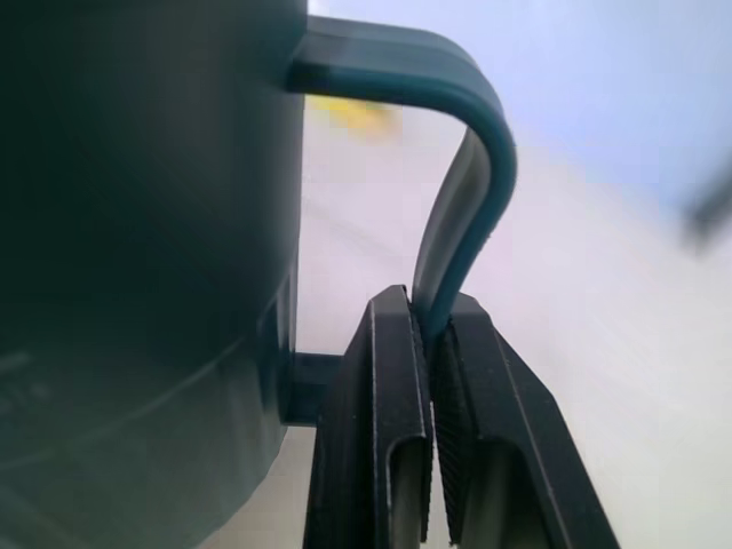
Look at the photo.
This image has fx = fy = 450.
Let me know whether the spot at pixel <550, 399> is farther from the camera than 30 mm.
yes

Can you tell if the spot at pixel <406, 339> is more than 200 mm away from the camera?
no

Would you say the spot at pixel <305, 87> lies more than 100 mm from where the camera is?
no

